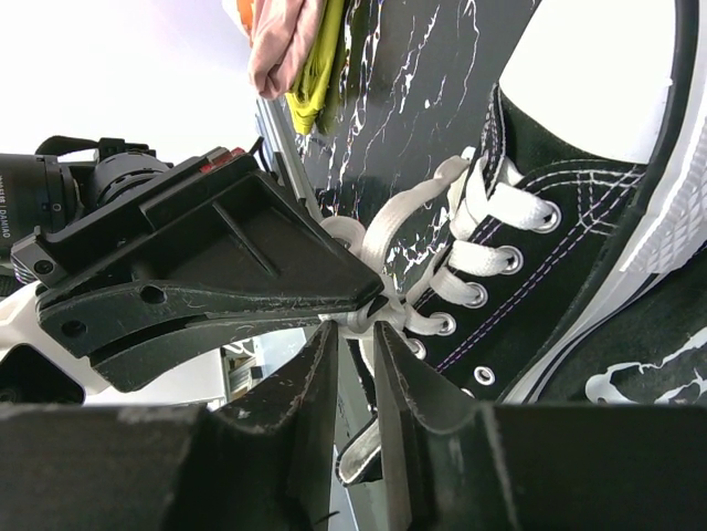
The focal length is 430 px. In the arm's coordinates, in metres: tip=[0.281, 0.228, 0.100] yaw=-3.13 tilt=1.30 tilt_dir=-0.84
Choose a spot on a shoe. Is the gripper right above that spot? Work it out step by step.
Shoe: pixel (578, 194)
Going straight down, the gripper lands at: (409, 321)
Gap right in the picture: about 0.051 m
Gap up in the picture: about 0.041 m
Picture right, in the arm's axes = (cos(yaw), sin(yaw)) = (cos(-3.13), sin(-3.13)) = (-1.000, -0.012)
Picture up, in the arm's axes = (-sin(yaw), cos(yaw)) = (0.012, -1.000)
Move = gap right * picture right + gap up * picture up = 0.051 * (-1.000, -0.012) + 0.041 * (0.012, -1.000) = (-0.051, -0.042) m
Target = tip + move = (0.281, 0.228) + (-0.051, -0.042) = (0.230, 0.186) m
Length of the move = sqrt((-0.051)^2 + (-0.042)^2) = 0.066 m
Lined up (within 0.02 m)? 0.066 >= 0.02, so no
